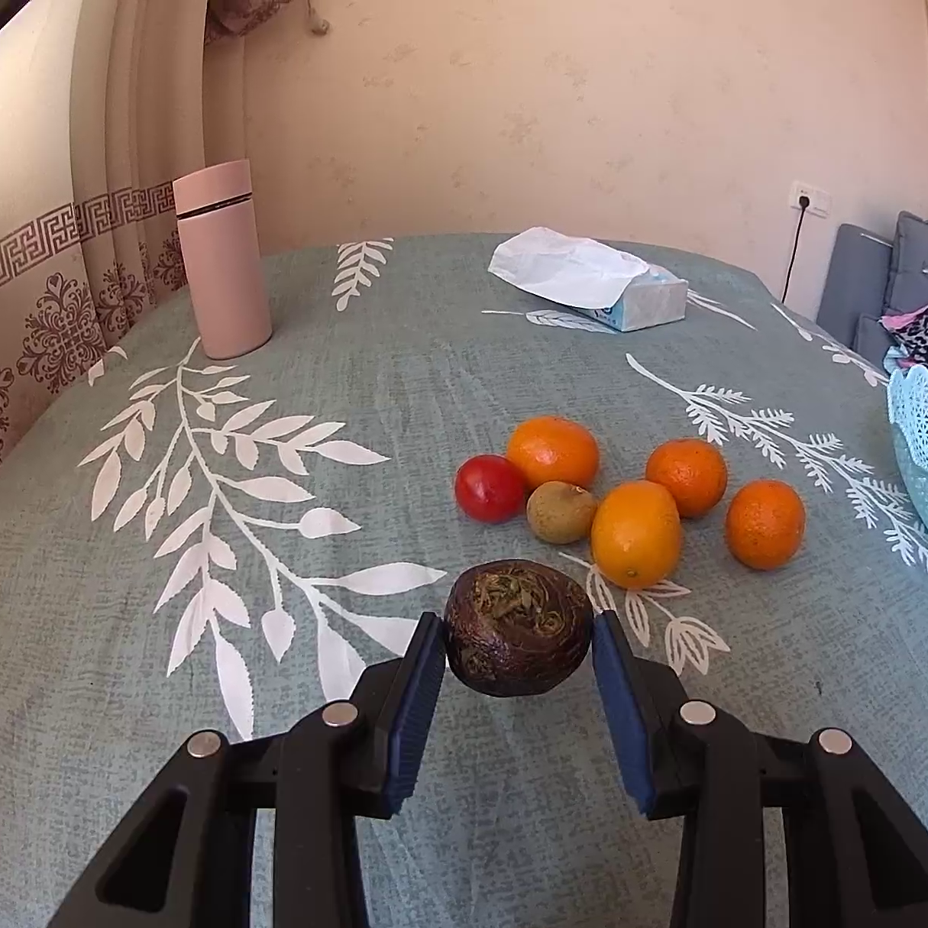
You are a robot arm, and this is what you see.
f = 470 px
Would pulling the dark brown wrinkled fruit at 516,619 toward the pink tumbler mean dragging it to the left in the image?
Yes.

With equal real widths, which would appear narrower in the image: the pink tumbler or the dark brown wrinkled fruit at 516,619?
The pink tumbler.

Suppose a straight sweep across the picture passes the dark brown wrinkled fruit at 516,619 and then the pink tumbler. Does it end on the right or left side?
Left.

